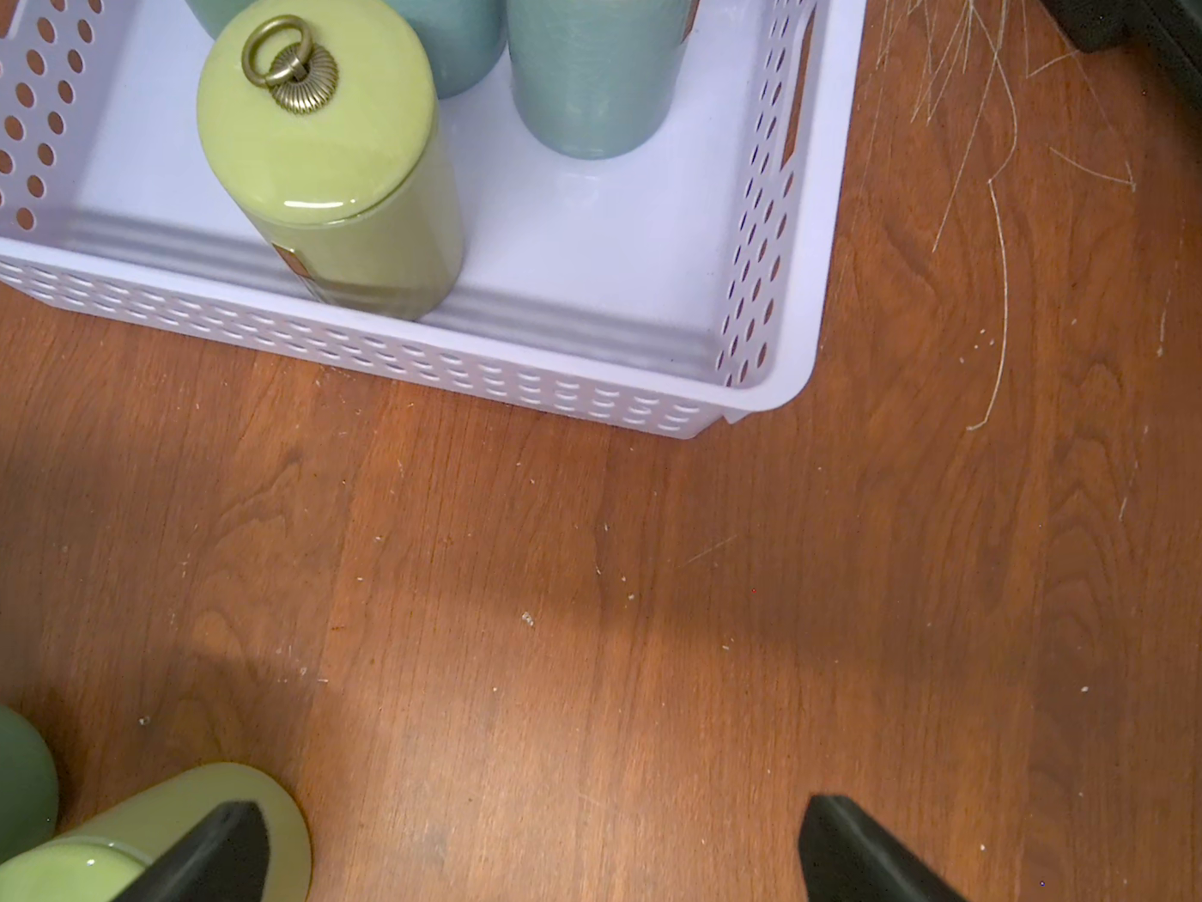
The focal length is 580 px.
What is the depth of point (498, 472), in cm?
26.0
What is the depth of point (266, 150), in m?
0.180
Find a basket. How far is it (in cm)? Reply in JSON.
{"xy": [629, 306], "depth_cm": 26.6}
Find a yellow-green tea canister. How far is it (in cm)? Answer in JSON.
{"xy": [320, 137], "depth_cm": 18.0}
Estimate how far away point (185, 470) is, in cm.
26.2
